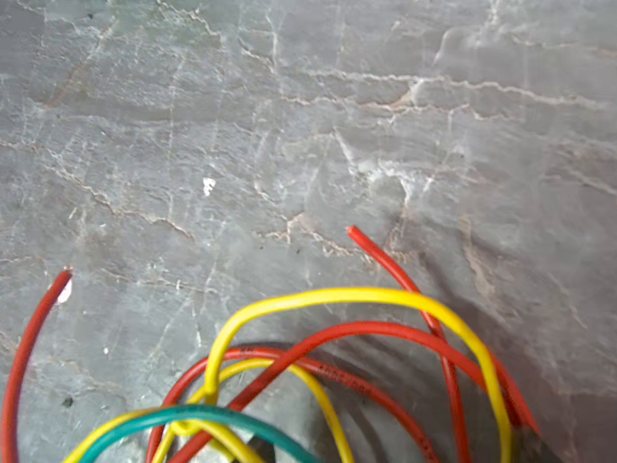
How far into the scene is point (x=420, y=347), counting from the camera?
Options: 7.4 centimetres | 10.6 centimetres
10.6 centimetres

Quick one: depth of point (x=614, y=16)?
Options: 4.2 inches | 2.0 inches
4.2 inches

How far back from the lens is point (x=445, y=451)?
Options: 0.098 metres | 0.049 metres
0.098 metres

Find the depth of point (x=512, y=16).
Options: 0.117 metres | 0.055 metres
0.117 metres

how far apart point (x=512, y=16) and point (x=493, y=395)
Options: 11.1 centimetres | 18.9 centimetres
11.1 centimetres

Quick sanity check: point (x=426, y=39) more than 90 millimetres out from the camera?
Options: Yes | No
Yes

